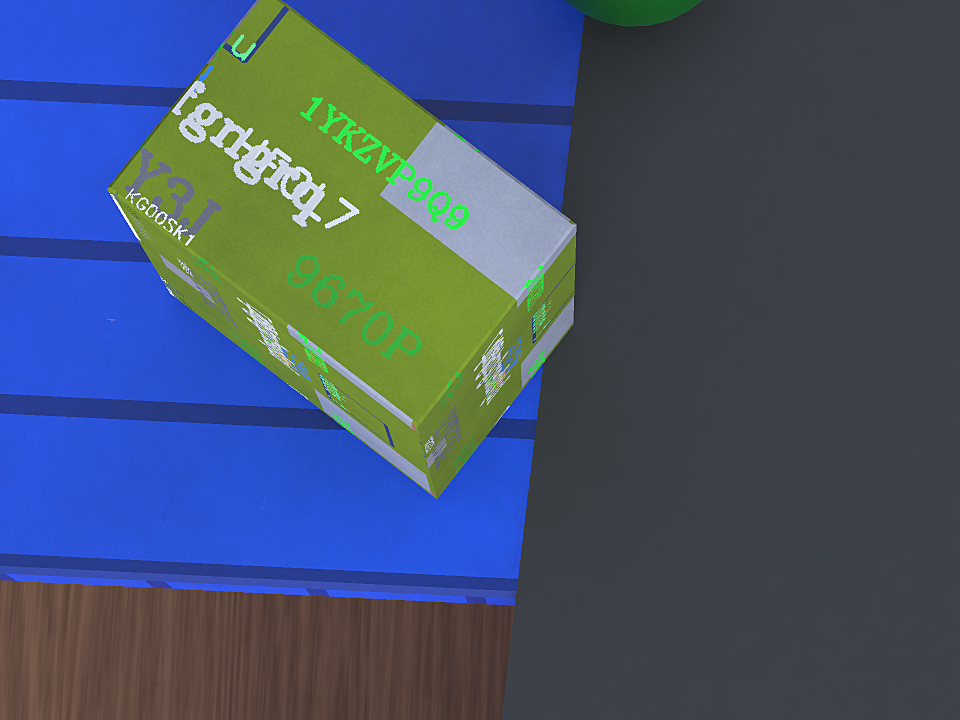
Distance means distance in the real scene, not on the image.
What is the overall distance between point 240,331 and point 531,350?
7.8 cm

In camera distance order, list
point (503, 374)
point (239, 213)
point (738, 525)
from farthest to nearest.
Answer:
point (738, 525) → point (503, 374) → point (239, 213)

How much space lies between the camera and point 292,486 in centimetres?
117.0

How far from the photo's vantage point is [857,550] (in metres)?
1.164

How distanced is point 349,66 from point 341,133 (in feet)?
0.054

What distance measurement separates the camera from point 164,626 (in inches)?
79.65

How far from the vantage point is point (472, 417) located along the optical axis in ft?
3.608

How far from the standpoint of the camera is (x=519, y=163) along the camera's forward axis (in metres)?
1.182

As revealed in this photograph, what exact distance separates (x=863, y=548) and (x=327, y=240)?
22.9 centimetres

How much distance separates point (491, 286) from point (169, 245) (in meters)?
0.084

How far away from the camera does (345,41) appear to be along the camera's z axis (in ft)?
3.895

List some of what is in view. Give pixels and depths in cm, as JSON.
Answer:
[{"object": "box", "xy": [351, 243], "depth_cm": 100.5}]

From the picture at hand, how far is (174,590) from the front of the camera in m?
2.025

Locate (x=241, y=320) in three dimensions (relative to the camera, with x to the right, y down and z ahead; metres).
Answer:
(-0.062, -0.010, 1.083)

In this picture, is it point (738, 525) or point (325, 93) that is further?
point (738, 525)

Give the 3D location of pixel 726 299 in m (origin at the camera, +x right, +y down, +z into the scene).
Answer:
(0.069, -0.017, 1.174)

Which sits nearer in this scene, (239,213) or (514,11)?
(239,213)

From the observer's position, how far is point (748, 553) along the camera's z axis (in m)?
1.165
